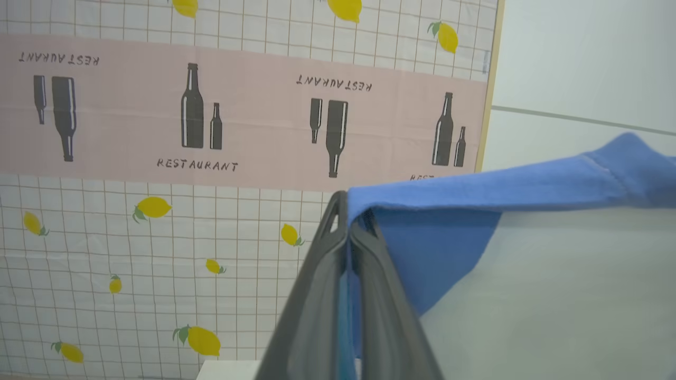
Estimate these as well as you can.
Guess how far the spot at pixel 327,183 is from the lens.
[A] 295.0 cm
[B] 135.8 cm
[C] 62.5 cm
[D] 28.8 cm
[C]
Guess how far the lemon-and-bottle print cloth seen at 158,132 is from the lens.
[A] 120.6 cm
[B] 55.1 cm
[B]
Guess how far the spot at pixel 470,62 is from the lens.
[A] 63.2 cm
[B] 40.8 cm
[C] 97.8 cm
[A]
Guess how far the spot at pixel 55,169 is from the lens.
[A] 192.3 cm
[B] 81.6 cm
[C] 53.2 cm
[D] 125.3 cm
[C]
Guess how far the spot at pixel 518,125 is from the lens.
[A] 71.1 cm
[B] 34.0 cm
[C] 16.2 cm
[A]
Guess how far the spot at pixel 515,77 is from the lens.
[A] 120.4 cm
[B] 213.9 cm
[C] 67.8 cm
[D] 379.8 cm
[C]
